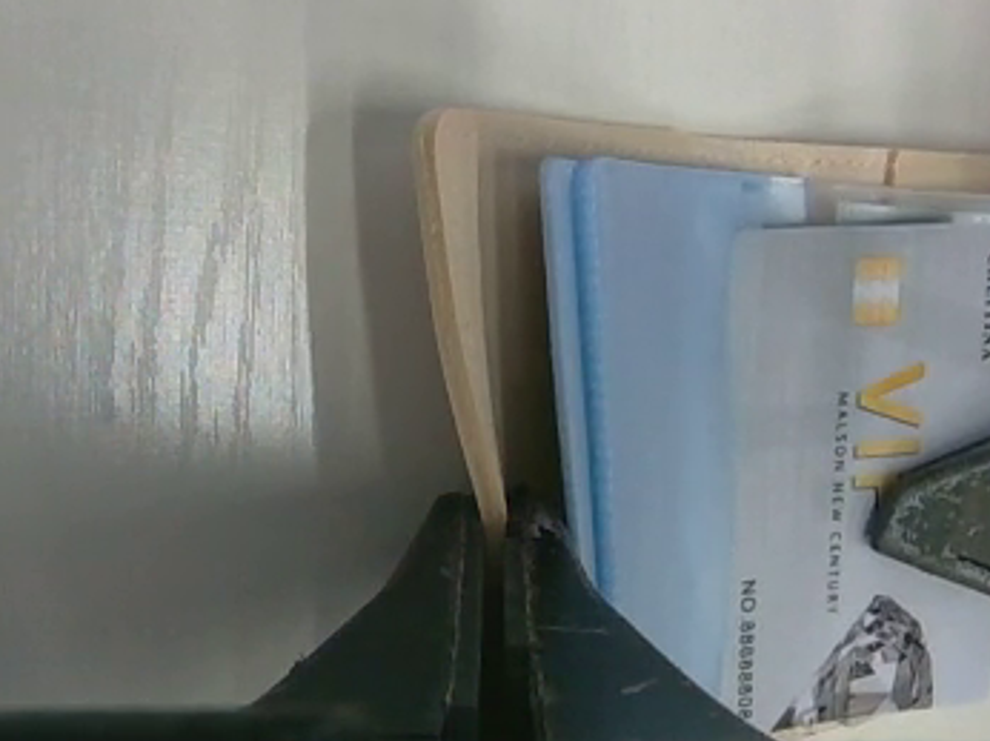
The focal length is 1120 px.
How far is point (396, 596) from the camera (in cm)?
10.5
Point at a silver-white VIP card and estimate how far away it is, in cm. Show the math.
Position in the image: (874, 333)
Edges: (866, 716), (876, 226)
Size in pixels = √((876 - 866)² + (716 - 226)²) = 490 px
True size ≈ 8.2 cm
Distance = focal length × true size / size in pixels = 1120 × 8.2 / 490 = 18.7 cm
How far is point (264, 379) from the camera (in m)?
0.13
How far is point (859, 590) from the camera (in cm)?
18.4
